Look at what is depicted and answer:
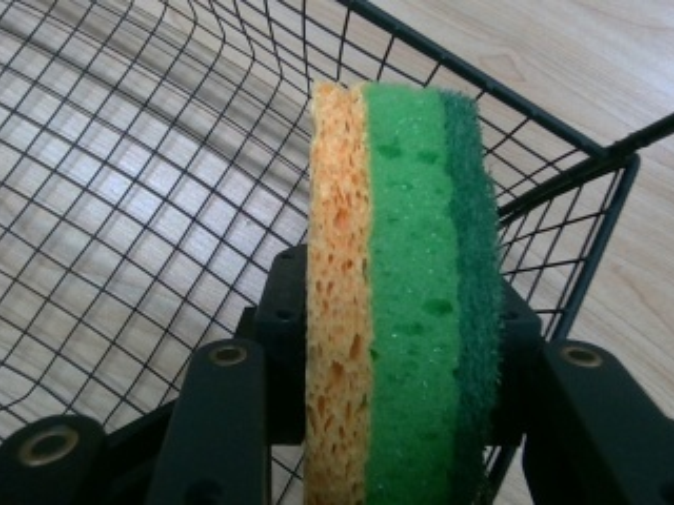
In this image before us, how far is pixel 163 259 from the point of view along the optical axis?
0.540 feet

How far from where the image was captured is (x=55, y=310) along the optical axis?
0.157 metres

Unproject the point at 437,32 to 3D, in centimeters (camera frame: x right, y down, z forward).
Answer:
(4.3, -9.4, 19.5)

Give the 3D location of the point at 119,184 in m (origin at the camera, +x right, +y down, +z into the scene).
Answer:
(-0.080, -0.025, 0.168)

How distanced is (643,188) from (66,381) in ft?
0.767

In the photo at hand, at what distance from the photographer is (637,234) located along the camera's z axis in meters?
0.186

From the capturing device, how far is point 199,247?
16.7 cm

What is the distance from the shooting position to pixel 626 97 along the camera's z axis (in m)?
0.199

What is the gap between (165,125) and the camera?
0.571ft

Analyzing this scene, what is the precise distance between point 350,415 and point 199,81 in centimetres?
15.9

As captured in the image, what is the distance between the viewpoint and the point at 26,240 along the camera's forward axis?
161 mm

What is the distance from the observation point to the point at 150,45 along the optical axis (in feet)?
0.591

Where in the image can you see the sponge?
[403, 285]

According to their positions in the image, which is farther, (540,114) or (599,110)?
(599,110)

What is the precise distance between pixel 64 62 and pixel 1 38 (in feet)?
0.084

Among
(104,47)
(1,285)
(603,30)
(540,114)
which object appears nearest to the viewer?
(540,114)

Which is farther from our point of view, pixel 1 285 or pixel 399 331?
pixel 1 285

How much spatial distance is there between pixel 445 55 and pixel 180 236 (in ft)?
0.360
